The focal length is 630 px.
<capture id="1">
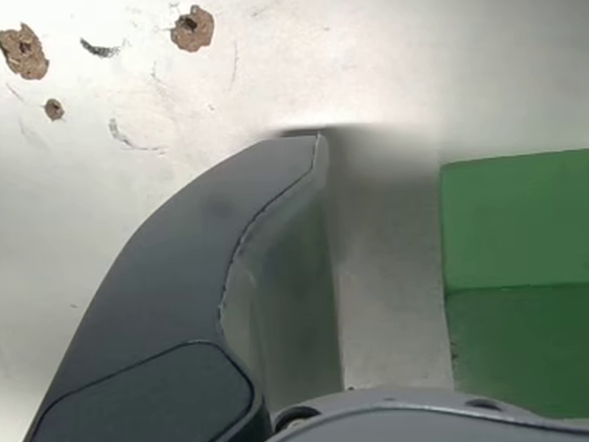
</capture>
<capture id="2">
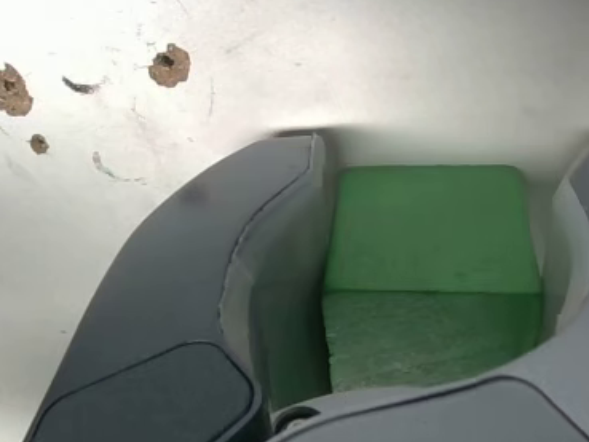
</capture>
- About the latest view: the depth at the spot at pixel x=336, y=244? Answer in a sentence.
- From the lens, the spot at pixel x=336, y=244 is about 0.121 metres away.
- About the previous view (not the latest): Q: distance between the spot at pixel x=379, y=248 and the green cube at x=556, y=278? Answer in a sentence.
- The distance of the spot at pixel x=379, y=248 from the green cube at x=556, y=278 is about 0.059 metres.
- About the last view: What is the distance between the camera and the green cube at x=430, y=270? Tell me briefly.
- The depth of the green cube at x=430, y=270 is 0.113 metres.
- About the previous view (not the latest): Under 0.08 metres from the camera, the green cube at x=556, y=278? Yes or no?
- no
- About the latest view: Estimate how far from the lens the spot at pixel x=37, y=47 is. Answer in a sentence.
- The spot at pixel x=37, y=47 is at a depth of 0.135 metres.
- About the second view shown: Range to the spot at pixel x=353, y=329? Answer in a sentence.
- Measured from the camera, the spot at pixel x=353, y=329 is 0.118 metres away.
